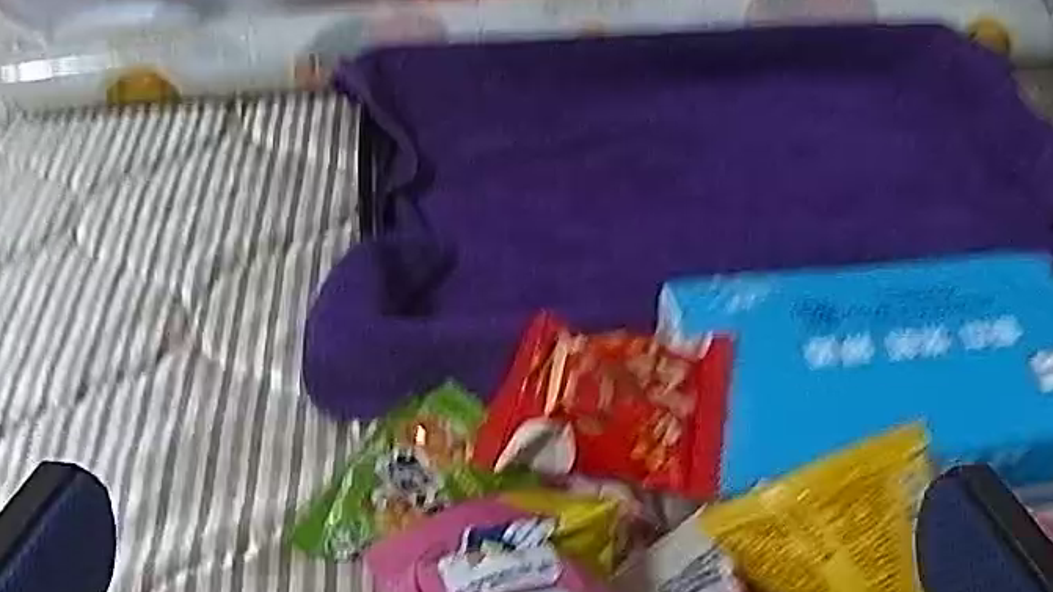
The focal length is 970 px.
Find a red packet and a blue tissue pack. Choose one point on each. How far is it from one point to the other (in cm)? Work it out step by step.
Red packet: at (609, 405), depth ≈ 27.2 cm
Blue tissue pack: at (984, 349), depth ≈ 29.0 cm
Gap in the image plane ≈ 12.8 cm
Depth gap = 29.0 - 27.2 = 1.8 cm
Distance = √(gap in the image plane² + depth gap²) = √(12.8² + 1.8²) = 12.9 cm
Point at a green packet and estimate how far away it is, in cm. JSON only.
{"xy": [408, 462], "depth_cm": 27.8}
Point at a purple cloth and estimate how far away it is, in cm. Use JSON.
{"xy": [565, 178], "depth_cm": 45.4}
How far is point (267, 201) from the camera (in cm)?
45.1
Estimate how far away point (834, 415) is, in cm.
27.2
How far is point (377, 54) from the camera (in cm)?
48.4
